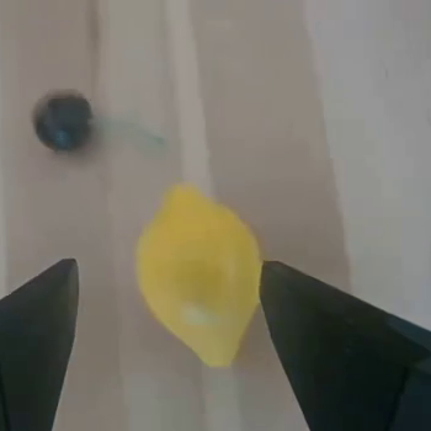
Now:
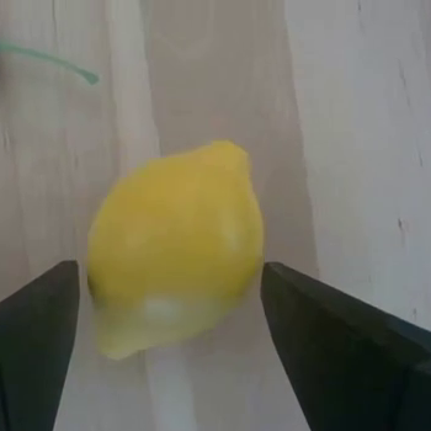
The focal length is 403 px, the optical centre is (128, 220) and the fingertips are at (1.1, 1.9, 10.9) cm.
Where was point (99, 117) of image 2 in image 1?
[167, 167]
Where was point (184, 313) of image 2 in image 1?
[213, 318]
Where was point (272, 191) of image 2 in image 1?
[308, 218]
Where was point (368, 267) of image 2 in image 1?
[401, 285]
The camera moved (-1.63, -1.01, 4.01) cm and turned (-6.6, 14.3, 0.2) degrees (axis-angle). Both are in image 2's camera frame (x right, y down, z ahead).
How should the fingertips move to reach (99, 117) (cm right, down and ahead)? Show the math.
In image 1: (167, 167)
Lens distortion: small
Corrected for the turn = (167, 167) rotated by (6.6, -14.3, -0.2) degrees = (65, 118)
Disparity in x = 65 - 99 = -34 px
Pixels from centre = 65 - 128 = -63 px
Depth = (focal length · move right - pixels from centre · move ahead) / disparity = (403 · (-1.63) - (-63) · 4.01) / (-34) = (-656.89 - (-252.63)) / (-34) = -404.26 / (-34) = 11.9 cm
Right of the camera = (x - centre x) · depth / focal length = (99 - 128) · 11.9 / 403 = -0.9 cm
Down from the camera = (y - centre y) · depth / focal length = (117 - 220) · 11.9 / 403 = -3.0 cm
Offset = (right, down, depth) - fingertips = (-0.9, -3.0, 11.9) - (1.1, 1.9, 10.9) = (-2.0, -4.9, 1.0) cm
Between the fingers? no
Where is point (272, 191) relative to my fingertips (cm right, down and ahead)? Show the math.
In image 1: (308, 218)
Lens distortion: small
Corrected for the turn = (308, 218) rotated by (6.6, -14.3, -0.2) degrees = (198, 173)
Disparity in x = 198 - 272 = -74 px
Pixels from centre = 198 - 128 = 70 px
Depth = (focal length · move right - pixels from centre · move ahead) / disparity = (403 · (-1.63) - 70 · 4.01) / (-74) = (-656.89 - 280.7) / (-74) = -937.59 / (-74) = 12.7 cm
Right of the camera = (x - centre x) · depth / focal length = (272 - 128) · 12.7 / 403 = 4.5 cm
Down from the camera = (y - centre y) · depth / focal length = (191 - 220) · 12.7 / 403 = -0.9 cm
Offset = (right, down, depth) - fingertips = (4.5, -0.9, 12.7) - (1.1, 1.9, 10.9) = (3.4, -2.8, 1.8) cm
Between the fingers? no
